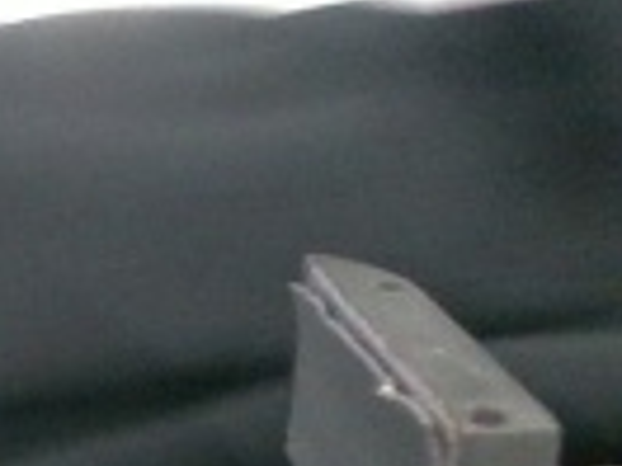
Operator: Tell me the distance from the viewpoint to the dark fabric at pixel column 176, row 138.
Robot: 19.8 cm
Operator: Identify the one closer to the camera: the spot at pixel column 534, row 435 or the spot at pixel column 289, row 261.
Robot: the spot at pixel column 534, row 435
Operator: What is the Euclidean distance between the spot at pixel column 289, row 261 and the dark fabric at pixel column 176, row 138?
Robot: 3.2 cm
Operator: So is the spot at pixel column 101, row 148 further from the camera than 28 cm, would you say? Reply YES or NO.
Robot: NO
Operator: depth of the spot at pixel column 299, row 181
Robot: 19.8 cm
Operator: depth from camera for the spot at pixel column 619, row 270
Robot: 19.8 cm
